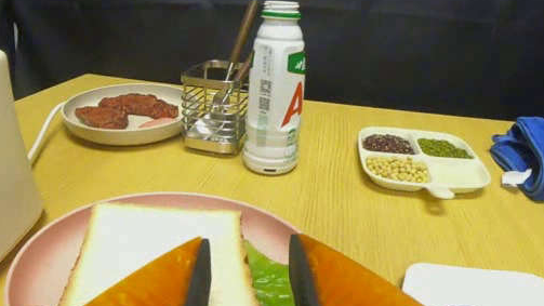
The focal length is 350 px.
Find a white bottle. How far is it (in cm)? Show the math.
Pixel: (280, 56)
Edge pixels: (249, 85), (303, 89)
Apparent size = √((303 − 249)² + (89 − 85)²) = 54 px
Actual size ≈ 5.5 cm
Depth = focal length × actual size ÷ apparent size = 350 × 5.5 ÷ 54 = 35.6 cm
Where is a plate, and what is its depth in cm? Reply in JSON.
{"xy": [40, 269], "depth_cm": 17.3}
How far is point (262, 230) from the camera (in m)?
0.257
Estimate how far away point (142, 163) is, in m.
0.392
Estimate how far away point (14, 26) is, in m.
0.810
